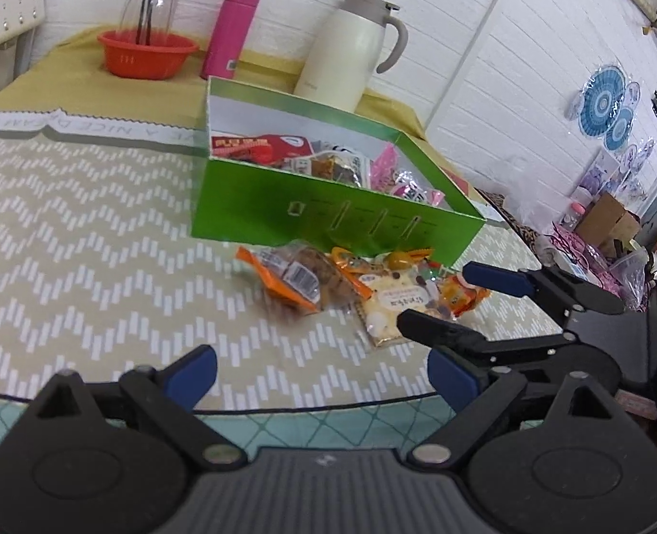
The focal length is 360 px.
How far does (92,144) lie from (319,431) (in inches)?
13.25

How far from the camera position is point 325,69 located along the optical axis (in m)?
0.601

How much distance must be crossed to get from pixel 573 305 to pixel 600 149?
4.676ft

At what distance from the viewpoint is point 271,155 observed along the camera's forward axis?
1.070ft

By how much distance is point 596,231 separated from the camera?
1.254 meters

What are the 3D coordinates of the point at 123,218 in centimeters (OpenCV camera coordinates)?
(-15.7, -3.7, 24.1)

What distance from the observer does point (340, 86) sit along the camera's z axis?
61.7 centimetres

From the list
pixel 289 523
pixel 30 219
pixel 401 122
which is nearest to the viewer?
pixel 289 523

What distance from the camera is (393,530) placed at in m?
0.041

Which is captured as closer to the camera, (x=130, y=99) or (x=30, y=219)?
(x=30, y=219)

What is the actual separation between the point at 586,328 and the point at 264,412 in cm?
19.6

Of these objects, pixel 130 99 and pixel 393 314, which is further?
pixel 130 99

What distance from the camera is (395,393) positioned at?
23.0 centimetres

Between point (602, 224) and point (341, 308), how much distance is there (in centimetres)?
155.3

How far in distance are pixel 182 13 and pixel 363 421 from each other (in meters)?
0.732

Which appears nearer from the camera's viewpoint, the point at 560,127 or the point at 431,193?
the point at 431,193

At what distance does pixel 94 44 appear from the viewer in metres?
0.474

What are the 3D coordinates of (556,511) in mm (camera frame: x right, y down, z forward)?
(37, 40, 39)

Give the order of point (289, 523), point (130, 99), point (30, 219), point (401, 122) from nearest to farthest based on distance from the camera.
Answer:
1. point (289, 523)
2. point (30, 219)
3. point (130, 99)
4. point (401, 122)

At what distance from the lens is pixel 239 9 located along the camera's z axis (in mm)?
488

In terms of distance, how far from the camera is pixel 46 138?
10.35 inches

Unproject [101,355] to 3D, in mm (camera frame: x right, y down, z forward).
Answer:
(-124, 49, 162)

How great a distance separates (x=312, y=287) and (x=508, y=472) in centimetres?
17.6
